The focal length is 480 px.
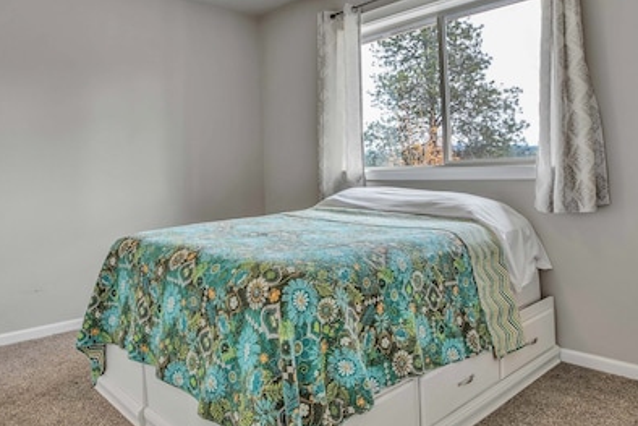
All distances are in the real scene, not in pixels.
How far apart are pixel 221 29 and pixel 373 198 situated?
2.23 metres

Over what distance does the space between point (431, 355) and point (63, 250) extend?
2662 millimetres

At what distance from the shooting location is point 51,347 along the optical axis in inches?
118

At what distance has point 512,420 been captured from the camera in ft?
6.92

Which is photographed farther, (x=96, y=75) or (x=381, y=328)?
(x=96, y=75)

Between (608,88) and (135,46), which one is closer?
(608,88)

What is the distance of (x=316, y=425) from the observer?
1.37 m

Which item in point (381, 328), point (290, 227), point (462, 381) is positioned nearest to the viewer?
point (381, 328)

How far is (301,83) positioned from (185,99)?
39.1 inches

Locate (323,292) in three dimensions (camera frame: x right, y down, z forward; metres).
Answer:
(0.01, 0.24, 1.48)

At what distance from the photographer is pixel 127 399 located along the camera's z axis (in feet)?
6.95

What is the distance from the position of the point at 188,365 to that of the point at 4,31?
2701 mm

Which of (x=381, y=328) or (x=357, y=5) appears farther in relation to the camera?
(x=357, y=5)

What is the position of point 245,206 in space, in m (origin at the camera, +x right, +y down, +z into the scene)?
(-0.68, -0.07, 4.34)

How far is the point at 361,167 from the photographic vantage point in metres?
3.56

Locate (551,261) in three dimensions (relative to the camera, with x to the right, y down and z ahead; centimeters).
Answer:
(129, 26, 278)

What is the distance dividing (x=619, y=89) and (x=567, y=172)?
475 mm

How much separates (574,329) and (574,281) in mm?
267

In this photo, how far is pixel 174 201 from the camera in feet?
12.7

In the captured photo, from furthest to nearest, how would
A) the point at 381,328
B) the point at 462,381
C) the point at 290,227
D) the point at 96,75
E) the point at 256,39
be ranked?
the point at 256,39, the point at 96,75, the point at 290,227, the point at 462,381, the point at 381,328

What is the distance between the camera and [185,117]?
389cm

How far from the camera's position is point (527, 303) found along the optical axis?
8.61 feet

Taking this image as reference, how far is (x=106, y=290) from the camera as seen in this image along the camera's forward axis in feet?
7.30
